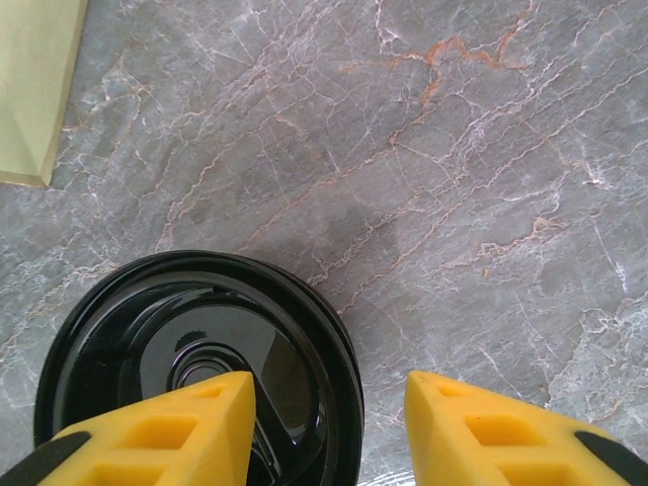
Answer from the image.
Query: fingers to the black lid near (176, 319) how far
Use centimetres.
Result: 5.6
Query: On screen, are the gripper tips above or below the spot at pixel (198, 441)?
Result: above
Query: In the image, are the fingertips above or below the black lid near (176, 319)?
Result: below
